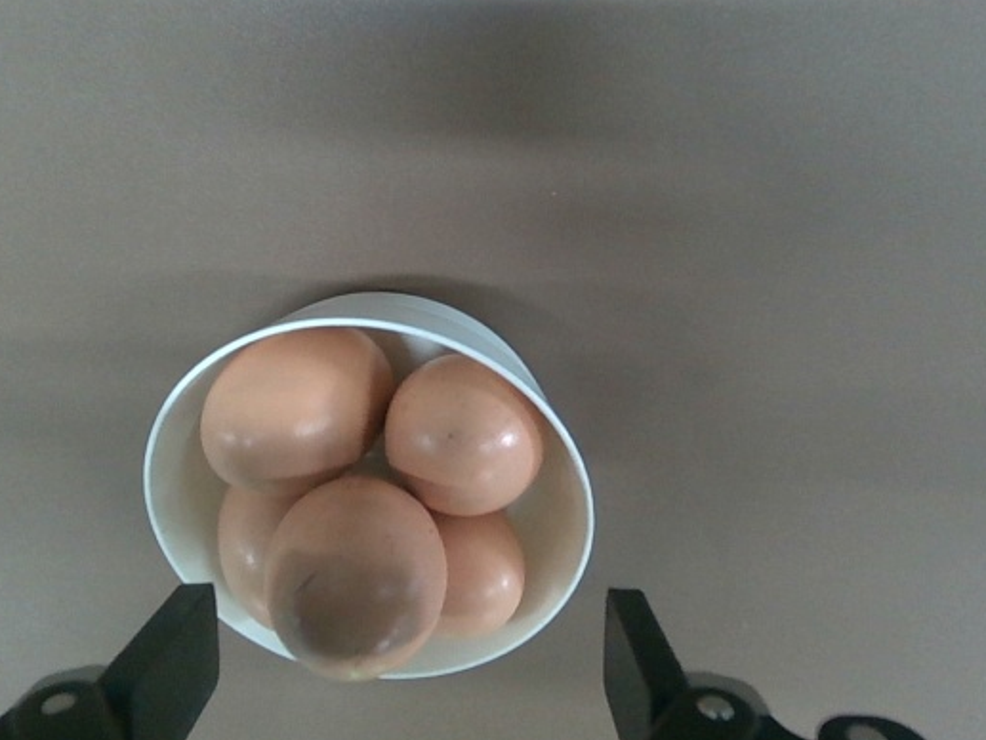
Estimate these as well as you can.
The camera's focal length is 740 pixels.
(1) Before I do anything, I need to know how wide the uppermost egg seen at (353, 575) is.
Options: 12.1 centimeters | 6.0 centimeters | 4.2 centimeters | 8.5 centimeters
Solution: 4.2 centimeters
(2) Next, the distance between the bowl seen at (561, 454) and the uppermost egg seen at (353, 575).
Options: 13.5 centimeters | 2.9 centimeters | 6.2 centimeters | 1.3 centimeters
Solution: 6.2 centimeters
